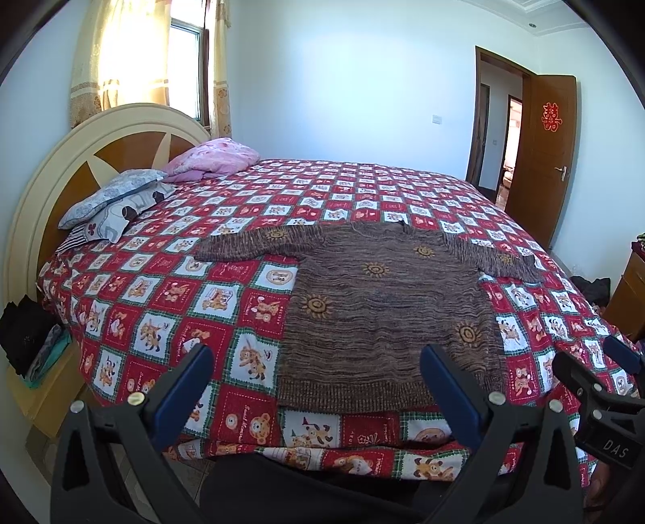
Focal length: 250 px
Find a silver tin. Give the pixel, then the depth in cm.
I don't see any silver tin in this image.
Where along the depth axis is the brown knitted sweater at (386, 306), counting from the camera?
38.7 cm
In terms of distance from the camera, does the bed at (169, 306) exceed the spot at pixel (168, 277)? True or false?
false
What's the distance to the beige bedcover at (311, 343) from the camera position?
I can't find the beige bedcover in this picture.
